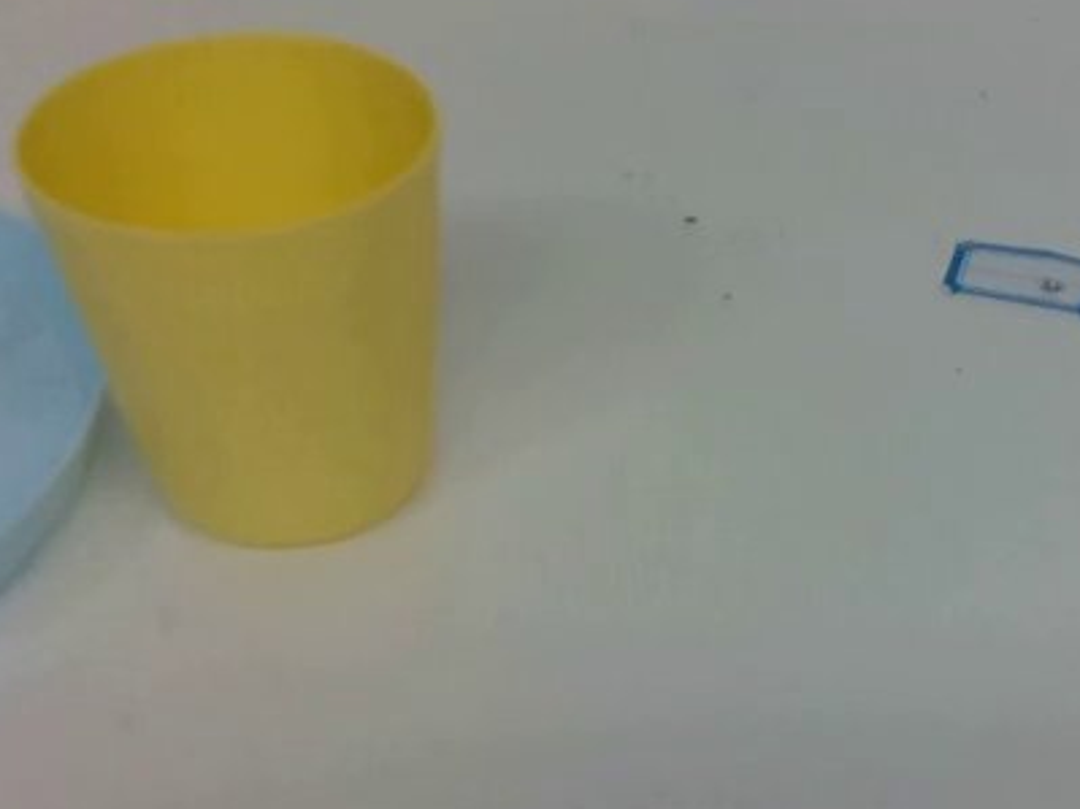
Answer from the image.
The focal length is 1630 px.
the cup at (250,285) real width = 66mm
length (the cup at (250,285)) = 102mm
